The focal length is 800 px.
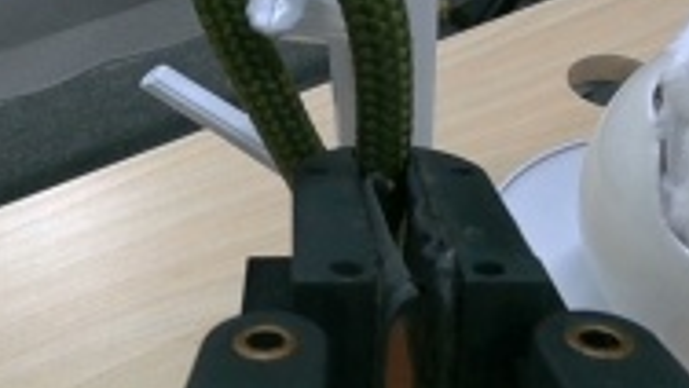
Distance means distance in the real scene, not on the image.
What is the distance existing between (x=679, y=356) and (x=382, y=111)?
180mm

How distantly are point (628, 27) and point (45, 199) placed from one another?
13.47 inches

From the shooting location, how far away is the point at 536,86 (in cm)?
43.2

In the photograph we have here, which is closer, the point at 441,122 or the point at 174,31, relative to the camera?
the point at 441,122

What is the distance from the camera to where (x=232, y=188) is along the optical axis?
38.3 centimetres

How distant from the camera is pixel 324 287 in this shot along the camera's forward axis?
78 millimetres

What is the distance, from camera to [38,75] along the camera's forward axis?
155.1 centimetres

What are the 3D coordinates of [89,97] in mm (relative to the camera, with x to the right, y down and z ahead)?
(-485, -186, 1491)

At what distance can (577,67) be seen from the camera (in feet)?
1.48

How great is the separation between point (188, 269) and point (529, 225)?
0.15 m

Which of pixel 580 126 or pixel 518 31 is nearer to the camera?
pixel 580 126

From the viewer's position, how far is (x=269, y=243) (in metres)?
0.36

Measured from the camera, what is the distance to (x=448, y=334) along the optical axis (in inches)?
3.19

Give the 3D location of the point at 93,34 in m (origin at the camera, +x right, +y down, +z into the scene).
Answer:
(-0.533, -0.339, 1.656)

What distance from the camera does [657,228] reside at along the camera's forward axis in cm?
23.2

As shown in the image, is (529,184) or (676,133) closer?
(676,133)

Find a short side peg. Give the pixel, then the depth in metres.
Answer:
(291, 9), 0.106 metres

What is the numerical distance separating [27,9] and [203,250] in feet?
5.22
